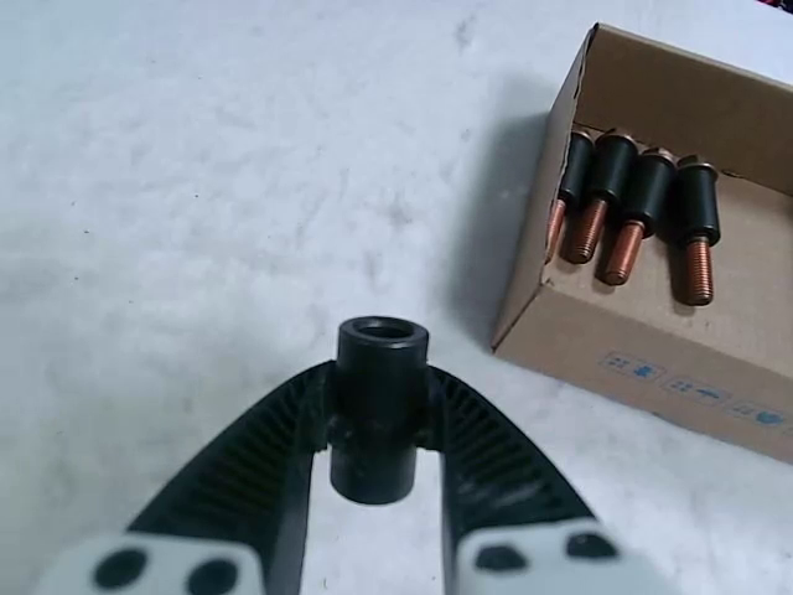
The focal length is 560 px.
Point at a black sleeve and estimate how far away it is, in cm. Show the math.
Position in the image: (379, 433)
Edge pixels: (384, 316), (384, 503)
Apparent size = 503 - 316 = 187 px
True size ≈ 4.4 cm
Depth = focal length * true size / apparent size = 560 * 4.4 / 187 = 13.2 cm
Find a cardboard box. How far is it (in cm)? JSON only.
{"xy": [644, 360], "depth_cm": 18.2}
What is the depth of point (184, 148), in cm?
24.4
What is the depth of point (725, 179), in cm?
27.7
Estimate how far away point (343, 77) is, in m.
0.28
